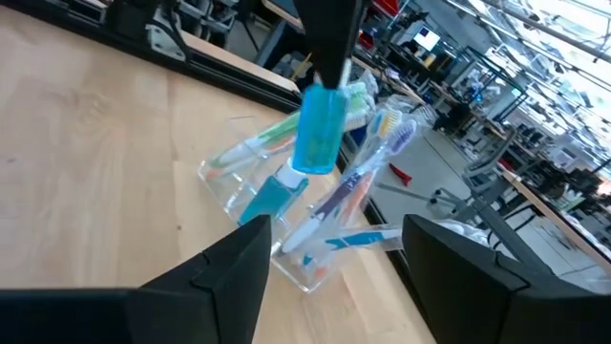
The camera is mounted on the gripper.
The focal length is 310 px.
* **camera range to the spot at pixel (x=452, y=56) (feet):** 17.2
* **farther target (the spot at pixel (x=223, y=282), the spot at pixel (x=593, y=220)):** spot at pixel (x=593, y=220)
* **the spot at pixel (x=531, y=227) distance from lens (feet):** 10.1
